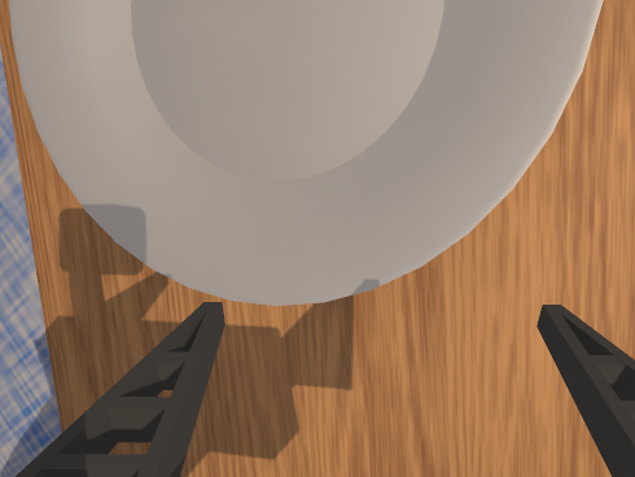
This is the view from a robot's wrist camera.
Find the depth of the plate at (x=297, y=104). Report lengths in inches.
Looks like 8.9 in.
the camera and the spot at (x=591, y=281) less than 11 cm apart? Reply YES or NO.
NO
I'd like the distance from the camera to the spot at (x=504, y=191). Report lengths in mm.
I'd say 183 mm.
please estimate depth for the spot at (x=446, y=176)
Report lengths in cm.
Looks like 19.7 cm.
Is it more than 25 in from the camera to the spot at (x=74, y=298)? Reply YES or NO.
NO
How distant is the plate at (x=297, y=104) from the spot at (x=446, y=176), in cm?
approx 7.6 cm
